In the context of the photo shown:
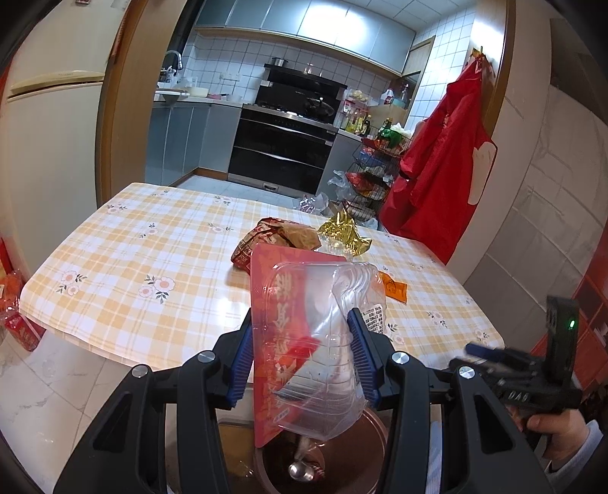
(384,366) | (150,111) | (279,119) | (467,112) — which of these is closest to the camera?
(384,366)

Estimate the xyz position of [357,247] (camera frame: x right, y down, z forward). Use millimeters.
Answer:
(130, -13, 545)

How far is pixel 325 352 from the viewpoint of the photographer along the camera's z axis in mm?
114

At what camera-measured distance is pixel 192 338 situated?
300mm

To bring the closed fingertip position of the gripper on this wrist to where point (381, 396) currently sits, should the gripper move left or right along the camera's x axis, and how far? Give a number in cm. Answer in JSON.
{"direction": "right", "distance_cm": 2.6}

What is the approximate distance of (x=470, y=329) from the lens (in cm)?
51.7

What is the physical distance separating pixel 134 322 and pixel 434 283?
78.9cm

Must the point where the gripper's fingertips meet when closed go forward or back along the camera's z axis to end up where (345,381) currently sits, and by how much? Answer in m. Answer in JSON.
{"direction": "back", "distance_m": 0.019}

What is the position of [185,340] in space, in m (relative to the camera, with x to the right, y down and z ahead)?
(-0.170, 0.128, 0.292)

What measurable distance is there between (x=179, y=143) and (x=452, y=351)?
6.524 feet

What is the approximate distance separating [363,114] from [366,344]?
254.3 centimetres

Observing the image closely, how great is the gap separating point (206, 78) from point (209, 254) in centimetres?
270.6

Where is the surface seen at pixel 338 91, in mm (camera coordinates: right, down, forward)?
(384, -1743, 2077)

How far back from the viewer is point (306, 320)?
120 mm

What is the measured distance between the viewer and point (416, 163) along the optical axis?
88.0cm

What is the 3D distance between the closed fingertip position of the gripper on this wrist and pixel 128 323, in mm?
308

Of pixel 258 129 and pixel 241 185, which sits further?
pixel 241 185

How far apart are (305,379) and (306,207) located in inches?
61.36

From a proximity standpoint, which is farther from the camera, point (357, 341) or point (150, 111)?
point (150, 111)

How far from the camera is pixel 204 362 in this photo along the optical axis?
0.072 meters

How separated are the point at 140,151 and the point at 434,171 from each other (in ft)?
4.492

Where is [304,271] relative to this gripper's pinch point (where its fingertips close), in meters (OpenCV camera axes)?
(0.002, -0.024, 0.003)

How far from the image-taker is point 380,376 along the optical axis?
0.239ft

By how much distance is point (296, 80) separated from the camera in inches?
78.69

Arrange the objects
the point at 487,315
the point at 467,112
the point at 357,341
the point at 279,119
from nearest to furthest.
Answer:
the point at 357,341, the point at 467,112, the point at 487,315, the point at 279,119

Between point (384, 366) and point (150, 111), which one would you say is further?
point (150, 111)

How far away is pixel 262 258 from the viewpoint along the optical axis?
0.130 metres
